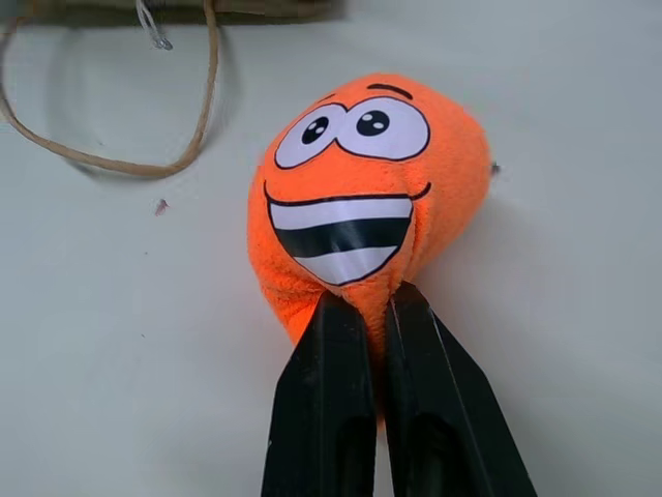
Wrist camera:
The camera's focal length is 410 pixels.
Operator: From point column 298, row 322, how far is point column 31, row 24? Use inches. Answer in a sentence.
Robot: distance from point column 298, row 322 to point column 31, row 24 is roughly 8.5 inches
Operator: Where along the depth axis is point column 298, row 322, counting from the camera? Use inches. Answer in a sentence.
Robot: The camera is separated from point column 298, row 322 by 3.9 inches.
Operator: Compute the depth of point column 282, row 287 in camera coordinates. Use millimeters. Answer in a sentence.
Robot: Measured from the camera, point column 282, row 287 is 97 millimeters away.
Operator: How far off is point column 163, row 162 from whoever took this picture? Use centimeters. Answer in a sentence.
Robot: Seen from the camera, point column 163, row 162 lies at a depth of 15.8 centimeters.
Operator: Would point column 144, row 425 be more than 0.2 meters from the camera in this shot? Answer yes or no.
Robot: no
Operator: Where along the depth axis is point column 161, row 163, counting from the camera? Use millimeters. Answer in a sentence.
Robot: From the viewpoint of this photo, point column 161, row 163 is 158 millimeters away.
